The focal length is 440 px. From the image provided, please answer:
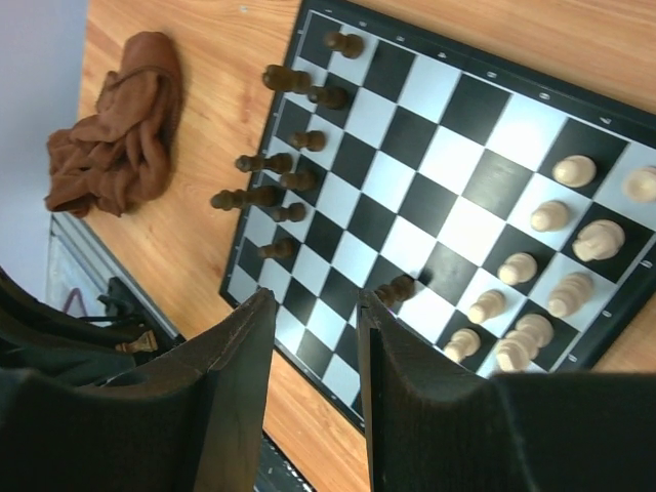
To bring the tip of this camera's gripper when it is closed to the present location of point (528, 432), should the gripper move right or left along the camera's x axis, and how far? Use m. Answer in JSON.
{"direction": "right", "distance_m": 0.019}

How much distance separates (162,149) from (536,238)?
376 mm

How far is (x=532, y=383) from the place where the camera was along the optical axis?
0.033 meters

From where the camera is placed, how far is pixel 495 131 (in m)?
0.246

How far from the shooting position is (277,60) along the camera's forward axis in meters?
0.361

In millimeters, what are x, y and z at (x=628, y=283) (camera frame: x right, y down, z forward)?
(150, 19, 216)

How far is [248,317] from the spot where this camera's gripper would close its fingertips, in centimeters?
3.8

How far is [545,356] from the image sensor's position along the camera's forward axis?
9.72 inches

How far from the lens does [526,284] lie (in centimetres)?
24.8

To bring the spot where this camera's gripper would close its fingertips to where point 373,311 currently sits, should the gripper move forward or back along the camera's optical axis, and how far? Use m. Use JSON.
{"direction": "back", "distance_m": 0.030}

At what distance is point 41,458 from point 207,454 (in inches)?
1.47

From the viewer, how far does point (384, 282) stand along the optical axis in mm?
309

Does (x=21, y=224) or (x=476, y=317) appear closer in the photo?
(x=476, y=317)

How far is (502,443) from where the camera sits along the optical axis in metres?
0.032

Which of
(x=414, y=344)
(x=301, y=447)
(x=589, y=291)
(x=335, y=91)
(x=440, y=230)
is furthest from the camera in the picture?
(x=301, y=447)

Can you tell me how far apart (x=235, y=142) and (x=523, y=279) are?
0.926 ft

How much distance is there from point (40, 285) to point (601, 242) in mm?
851

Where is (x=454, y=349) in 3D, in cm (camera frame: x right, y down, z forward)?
(7.5, 6.1, 26.2)

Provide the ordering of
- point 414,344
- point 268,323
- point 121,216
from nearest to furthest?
point 414,344 → point 268,323 → point 121,216

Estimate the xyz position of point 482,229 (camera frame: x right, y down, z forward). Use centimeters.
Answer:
(9.1, -1.0, 25.9)

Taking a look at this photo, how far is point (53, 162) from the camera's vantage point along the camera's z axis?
57.1 centimetres

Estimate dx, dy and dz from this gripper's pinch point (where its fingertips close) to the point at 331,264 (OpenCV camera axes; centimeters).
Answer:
(0.7, -0.4, 18.8)

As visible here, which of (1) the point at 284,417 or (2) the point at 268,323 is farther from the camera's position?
(1) the point at 284,417

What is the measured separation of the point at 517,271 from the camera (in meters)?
0.235

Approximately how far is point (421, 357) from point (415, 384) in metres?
0.018

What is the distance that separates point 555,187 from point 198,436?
224mm
